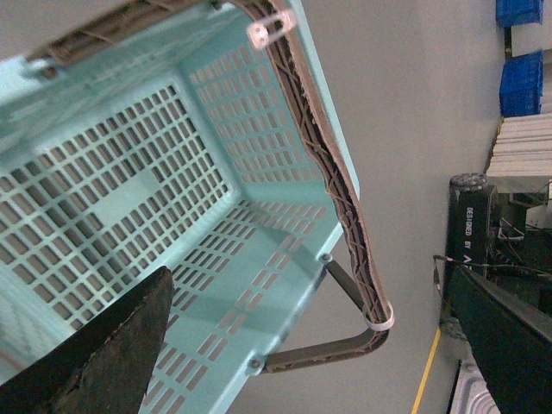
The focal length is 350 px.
Input: In gripper-forward terms, how far away is the handle at (345, 208) from the tips (centimeters)?
Output: approx. 10.3 cm
Input: Does the basket at (260, 129) lie on the left-hand or right-hand side of the gripper?
Output: left
Input: In the left-right direction, how far is the handle at (345, 208) from the fingers (centimeters)?
Output: 3.2 cm to the right
Input: How far must the end effector move forward until its tips are level with the basket at (260, 129) (centimeters)?
Output: approx. 36.9 cm
